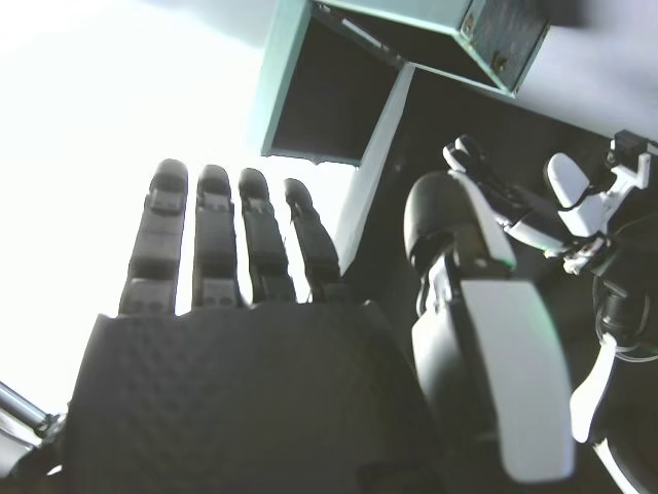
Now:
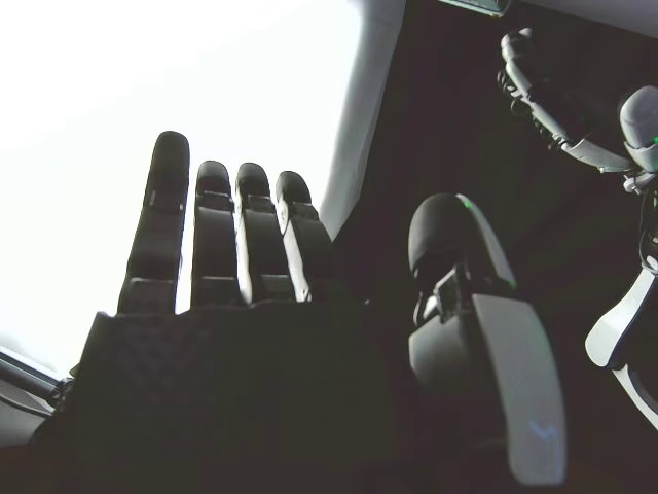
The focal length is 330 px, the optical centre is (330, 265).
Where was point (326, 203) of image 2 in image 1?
hidden
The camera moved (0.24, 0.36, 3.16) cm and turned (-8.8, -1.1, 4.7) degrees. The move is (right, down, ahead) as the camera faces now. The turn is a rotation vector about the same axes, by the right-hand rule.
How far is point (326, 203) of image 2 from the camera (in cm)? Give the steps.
Same point in image 1: hidden, so can't triangulate
Depth ≈ 72.2 cm
